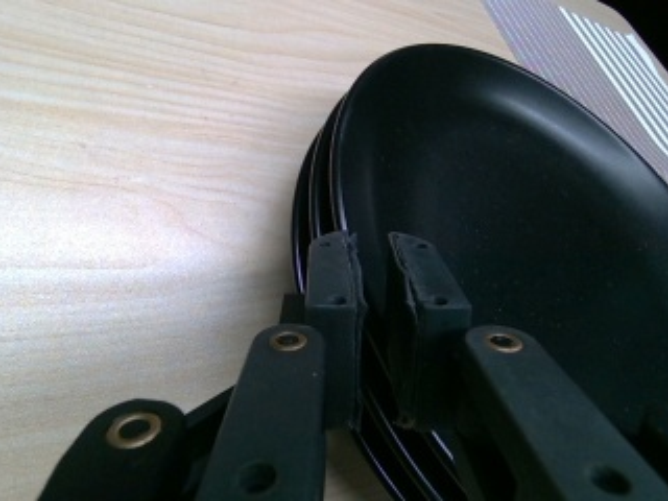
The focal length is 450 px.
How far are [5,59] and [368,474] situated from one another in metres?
0.18

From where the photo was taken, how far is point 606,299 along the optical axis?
0.681 ft

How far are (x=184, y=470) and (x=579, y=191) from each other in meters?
0.23

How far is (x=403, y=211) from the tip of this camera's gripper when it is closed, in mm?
69

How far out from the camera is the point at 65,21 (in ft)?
0.56

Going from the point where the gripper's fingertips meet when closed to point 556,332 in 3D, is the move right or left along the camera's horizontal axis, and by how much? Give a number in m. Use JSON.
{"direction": "right", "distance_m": 0.084}

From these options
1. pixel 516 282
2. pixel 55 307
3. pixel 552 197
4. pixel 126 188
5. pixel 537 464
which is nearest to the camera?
pixel 537 464

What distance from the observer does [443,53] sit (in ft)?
0.66

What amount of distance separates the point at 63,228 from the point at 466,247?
5.76 inches

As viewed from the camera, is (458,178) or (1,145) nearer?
(1,145)

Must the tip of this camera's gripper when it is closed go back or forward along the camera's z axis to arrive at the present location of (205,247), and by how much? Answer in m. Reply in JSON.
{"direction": "forward", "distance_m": 0.039}

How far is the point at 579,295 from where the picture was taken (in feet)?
0.67

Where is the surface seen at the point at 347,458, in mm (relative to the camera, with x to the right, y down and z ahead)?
(4, 59, 128)

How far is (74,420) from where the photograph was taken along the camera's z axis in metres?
0.11

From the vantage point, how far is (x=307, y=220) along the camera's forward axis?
0.420 feet

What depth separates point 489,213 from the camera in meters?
0.20

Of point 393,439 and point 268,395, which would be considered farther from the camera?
point 393,439

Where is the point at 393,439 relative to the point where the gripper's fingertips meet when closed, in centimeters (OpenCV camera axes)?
(0.3, 3.1, -2.2)

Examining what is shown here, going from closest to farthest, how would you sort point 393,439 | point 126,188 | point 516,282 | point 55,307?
point 393,439 → point 55,307 → point 126,188 → point 516,282

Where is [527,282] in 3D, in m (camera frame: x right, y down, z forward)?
(0.083, 0.014, 0.196)

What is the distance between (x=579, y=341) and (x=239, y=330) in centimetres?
14.3

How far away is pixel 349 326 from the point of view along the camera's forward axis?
0.260 feet

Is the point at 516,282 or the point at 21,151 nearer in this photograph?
the point at 21,151

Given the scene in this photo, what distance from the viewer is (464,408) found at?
0.07m

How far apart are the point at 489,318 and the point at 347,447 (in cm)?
8.1

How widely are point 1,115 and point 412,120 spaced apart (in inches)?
5.81

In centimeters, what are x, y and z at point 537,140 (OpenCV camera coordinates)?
(10.3, -5.6, 23.0)
